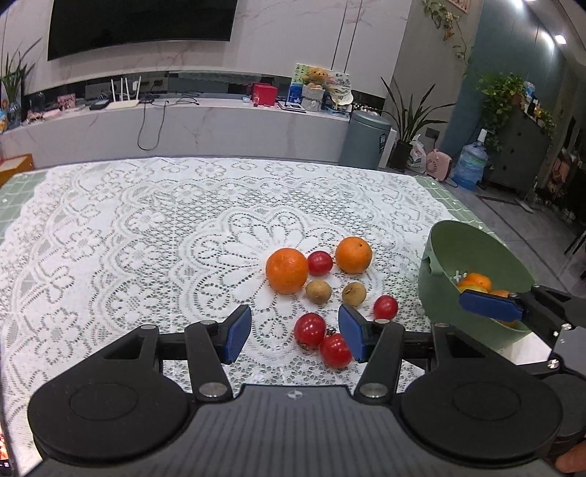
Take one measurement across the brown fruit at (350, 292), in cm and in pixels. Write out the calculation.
Actual size ≈ 2.7 cm
Opposite edges: (343, 289), (365, 298)
Apparent size = sqrt((365 - 343)^2 + (298 - 289)^2) = 24 px
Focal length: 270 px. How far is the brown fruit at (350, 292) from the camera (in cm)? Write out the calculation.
Depth = focal length * actual size / apparent size = 270 * 2.7 / 24 = 30.4 cm
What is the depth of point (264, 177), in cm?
50.7
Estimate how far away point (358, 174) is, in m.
0.61
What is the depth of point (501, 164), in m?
2.11
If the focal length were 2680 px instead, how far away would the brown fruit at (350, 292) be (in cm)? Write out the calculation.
Depth = focal length * actual size / apparent size = 2680 * 2.7 / 24 = 301.5 cm
